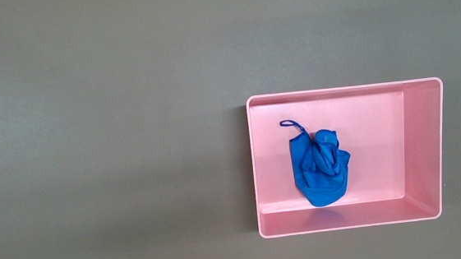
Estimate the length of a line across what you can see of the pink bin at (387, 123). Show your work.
True size: about 32.8 cm
Edges: (253, 167), (440, 148)
Size in the image = sqrt((440 - 253)^2 + (167 - 148)^2) = 188 px
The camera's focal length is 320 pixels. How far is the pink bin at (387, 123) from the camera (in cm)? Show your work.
Depth = focal length * true size / size in the image = 320 * 32.8 / 188 = 55.8 cm
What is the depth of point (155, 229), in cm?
64.2
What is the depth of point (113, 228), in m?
0.64
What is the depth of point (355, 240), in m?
0.66
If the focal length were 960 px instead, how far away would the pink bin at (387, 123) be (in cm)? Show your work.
Depth = focal length * true size / size in the image = 960 * 32.8 / 188 = 167.5 cm
